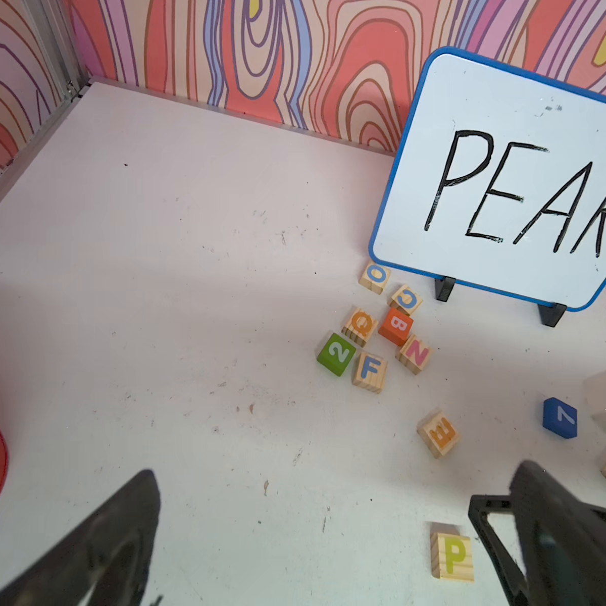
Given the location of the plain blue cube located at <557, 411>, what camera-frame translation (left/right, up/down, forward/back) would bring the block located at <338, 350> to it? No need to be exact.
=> Right 240 millimetres, then down 65 millimetres, then forward 21 millimetres.
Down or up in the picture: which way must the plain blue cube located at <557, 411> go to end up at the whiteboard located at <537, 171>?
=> Up.
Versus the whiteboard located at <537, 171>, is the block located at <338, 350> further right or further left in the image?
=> Left.
